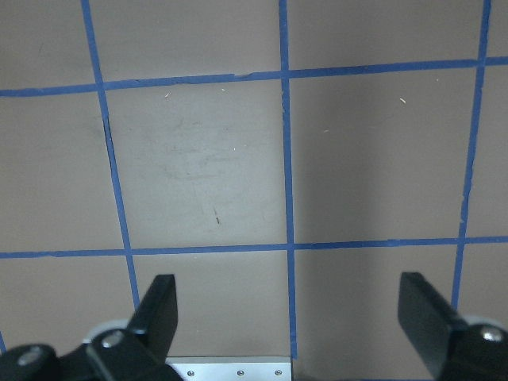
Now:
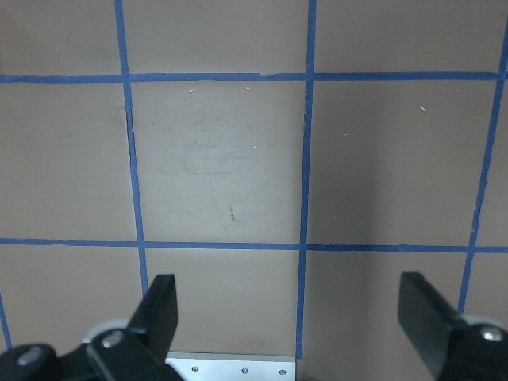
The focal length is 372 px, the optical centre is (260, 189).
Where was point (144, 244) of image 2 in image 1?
[132, 251]
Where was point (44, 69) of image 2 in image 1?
[19, 82]
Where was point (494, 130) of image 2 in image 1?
[478, 118]
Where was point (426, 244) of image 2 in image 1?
[415, 237]
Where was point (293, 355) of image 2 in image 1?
[288, 356]
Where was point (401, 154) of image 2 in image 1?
[383, 148]
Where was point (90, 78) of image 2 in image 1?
[65, 89]
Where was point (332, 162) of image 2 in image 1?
[314, 159]
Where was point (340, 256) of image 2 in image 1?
[329, 254]
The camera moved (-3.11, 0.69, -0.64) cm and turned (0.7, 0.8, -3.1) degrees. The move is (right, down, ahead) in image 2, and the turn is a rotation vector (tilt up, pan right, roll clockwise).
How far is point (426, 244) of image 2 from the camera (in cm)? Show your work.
Match in image 1: (415, 237)
Lens distortion: small
With the camera's turn undone = (415, 237) rotated by (-0.7, -0.8, 3.1) degrees = (406, 249)
Parallax in x = 406 - 426 = -20 px
Pixels from centre = 406 - 260 = 146 px
Depth = (focal length * move right - pixels from centre * move ahead) / parallax = (372 * (-3.11) - 146 * (-0.64)) / (-20) = (-1156.92 - (-93.44)) / (-20) = -1063.48 / (-20) = 53.2 cm
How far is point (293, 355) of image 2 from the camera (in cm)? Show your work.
Match in image 1: (288, 356)
Lens distortion: small
With the camera's turn undone = (288, 356) rotated by (-0.7, -0.8, 3.1) degrees = (274, 362)
Parallax in x = 274 - 293 = -19 px
Pixels from centre = 274 - 260 = 14 px
Depth = (focal length * move right - pixels from centre * move ahead) / parallax = (372 * (-3.11) - 14 * (-0.64)) / (-19) = (-1156.92 - (-8.96)) / (-19) = -1147.96 / (-19) = 60.4 cm
